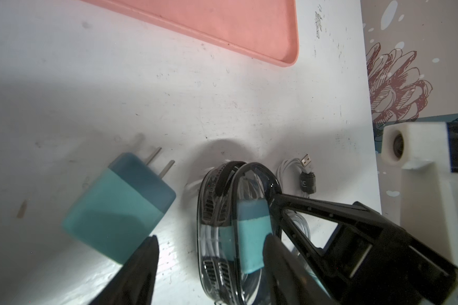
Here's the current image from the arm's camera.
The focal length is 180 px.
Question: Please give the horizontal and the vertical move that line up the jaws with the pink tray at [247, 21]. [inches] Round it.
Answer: Right by 2 inches, then up by 4 inches.

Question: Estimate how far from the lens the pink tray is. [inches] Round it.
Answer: 8 inches.

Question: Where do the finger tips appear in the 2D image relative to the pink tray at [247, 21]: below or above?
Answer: Below.

